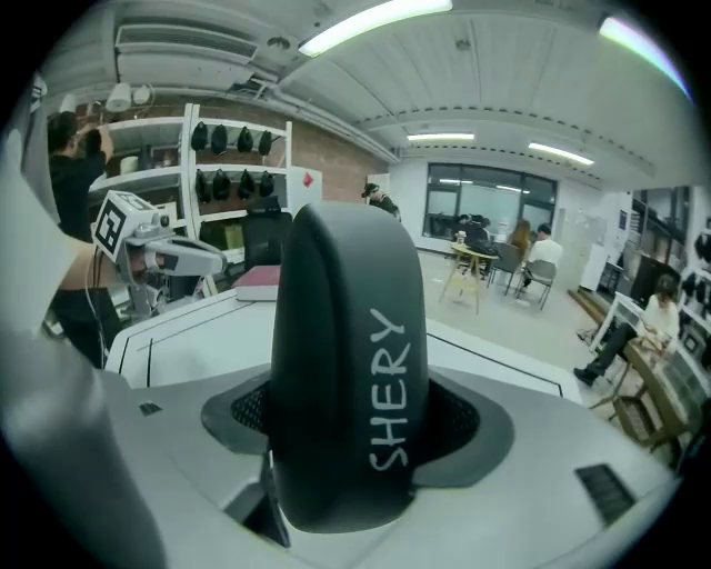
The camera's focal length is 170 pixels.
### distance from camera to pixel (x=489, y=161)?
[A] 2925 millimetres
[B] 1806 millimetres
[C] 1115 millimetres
[A] 2925 millimetres

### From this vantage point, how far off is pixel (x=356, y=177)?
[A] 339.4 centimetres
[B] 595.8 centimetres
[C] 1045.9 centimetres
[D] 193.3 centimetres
[A] 339.4 centimetres

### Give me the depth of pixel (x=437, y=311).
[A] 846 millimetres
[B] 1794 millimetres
[B] 1794 millimetres

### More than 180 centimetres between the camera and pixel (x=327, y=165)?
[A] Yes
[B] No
[A] Yes

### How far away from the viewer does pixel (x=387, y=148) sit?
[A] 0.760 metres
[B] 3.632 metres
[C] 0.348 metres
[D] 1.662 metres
[B] 3.632 metres

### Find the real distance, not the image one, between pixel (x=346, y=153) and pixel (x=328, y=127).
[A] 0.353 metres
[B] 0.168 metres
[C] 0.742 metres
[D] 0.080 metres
[C] 0.742 metres

